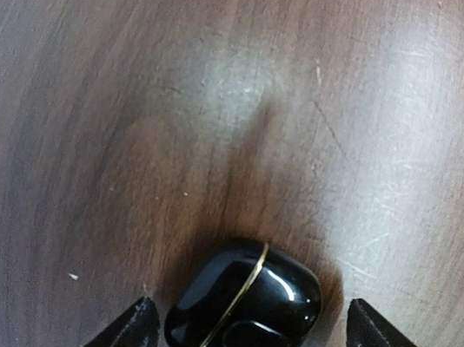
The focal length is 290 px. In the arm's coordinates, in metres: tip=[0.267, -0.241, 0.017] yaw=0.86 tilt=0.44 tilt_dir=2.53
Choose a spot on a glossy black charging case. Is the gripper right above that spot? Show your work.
Glossy black charging case: pixel (248, 310)
Spot straight below the gripper: (252, 316)
Offset right in the image ≈ -0.001 m
Offset up in the image ≈ 0.009 m
Image right, in the arm's axes = (cos(yaw), sin(yaw)) = (cos(0.86), sin(0.86)) = (0.652, 0.758)
Image up, in the arm's axes = (-sin(yaw), cos(yaw)) = (-0.758, 0.652)
Move = offset right · image right + offset up · image up = -0.001 · (0.652, 0.758) + 0.009 · (-0.758, 0.652) = (-0.007, 0.005) m
Goal = tip + move = (0.267, -0.241) + (-0.007, 0.005) = (0.260, -0.236) m
Distance to move = √((-0.007)² + 0.005²) = 0.009 m
Lined up (within 0.02 m)? 0.009 < 0.02, so yes
